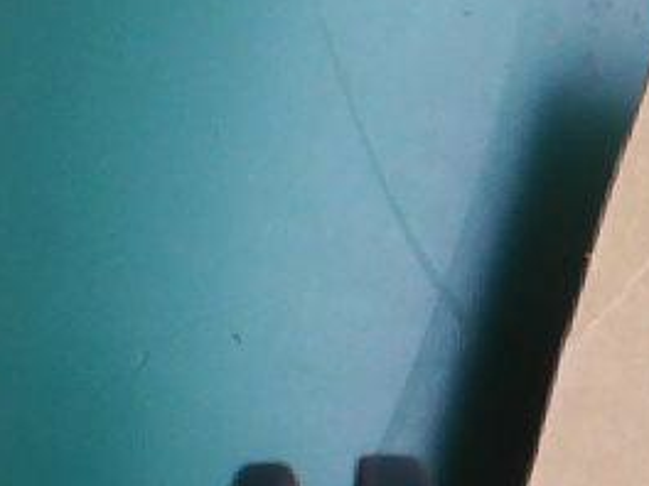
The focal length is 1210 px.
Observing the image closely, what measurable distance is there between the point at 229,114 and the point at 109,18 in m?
0.038

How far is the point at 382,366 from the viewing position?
310mm

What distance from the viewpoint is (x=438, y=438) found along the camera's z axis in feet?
1.019

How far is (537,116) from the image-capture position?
12.85 inches

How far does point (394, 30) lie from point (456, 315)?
77 millimetres

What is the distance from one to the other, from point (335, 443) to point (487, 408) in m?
0.041

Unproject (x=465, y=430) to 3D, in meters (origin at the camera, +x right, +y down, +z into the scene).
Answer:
(0.036, 0.048, 0.313)

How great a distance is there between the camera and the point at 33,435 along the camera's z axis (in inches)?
11.32

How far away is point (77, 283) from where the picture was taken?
293 millimetres

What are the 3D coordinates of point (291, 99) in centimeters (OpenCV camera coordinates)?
(-0.9, -3.7, 31.1)

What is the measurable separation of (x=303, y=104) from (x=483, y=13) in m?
0.056

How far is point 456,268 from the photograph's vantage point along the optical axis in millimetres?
316

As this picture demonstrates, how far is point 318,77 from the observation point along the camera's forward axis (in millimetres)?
314

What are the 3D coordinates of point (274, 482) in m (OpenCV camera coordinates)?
(-0.005, 0.022, 0.110)

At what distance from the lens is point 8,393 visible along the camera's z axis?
287 millimetres

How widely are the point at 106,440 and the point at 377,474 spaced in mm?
190

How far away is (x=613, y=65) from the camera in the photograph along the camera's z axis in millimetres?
333

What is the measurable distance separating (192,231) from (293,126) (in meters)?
0.038
